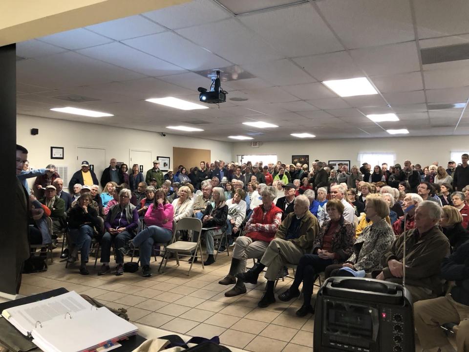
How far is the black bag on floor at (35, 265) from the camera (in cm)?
535.9
